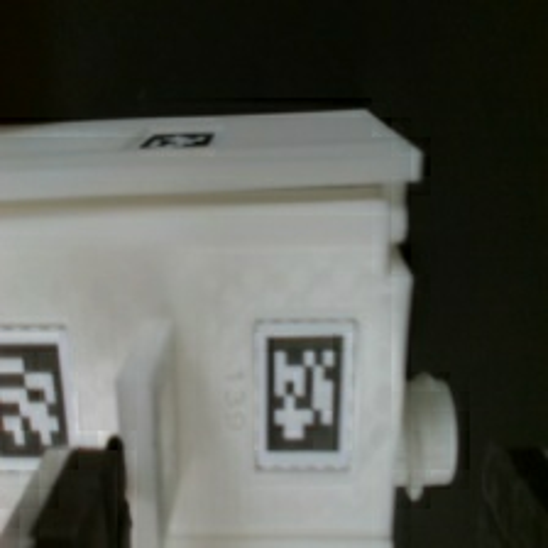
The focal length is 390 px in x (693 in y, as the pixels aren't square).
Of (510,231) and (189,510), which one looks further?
(510,231)

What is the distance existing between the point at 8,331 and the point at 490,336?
168mm

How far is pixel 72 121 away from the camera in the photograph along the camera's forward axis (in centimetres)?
13.8

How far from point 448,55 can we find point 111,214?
11.6 cm

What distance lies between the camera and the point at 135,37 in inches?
5.26

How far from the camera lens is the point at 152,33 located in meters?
0.134

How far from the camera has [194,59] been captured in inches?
5.34

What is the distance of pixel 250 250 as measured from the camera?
0.097m

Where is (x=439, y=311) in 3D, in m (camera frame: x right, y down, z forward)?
(0.065, 0.010, 0.156)

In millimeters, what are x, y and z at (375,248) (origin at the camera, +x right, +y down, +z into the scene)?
(24, -3, 96)

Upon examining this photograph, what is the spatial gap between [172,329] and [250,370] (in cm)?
2.1

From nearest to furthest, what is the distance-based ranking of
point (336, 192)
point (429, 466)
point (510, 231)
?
point (336, 192) → point (429, 466) → point (510, 231)

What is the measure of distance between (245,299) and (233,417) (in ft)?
0.064

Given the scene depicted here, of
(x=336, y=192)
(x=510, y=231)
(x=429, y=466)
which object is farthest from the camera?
(x=510, y=231)

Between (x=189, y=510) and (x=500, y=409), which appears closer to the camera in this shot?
(x=189, y=510)

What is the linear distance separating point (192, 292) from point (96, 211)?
0.026 metres

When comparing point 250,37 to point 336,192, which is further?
point 250,37

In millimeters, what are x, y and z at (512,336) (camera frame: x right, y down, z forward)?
(96, 15, 159)

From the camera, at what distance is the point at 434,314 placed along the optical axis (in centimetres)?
15.6

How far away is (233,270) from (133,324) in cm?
2.8

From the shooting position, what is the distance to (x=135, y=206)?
0.097m

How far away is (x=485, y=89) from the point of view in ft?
0.463

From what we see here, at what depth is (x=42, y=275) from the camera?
10.0 centimetres
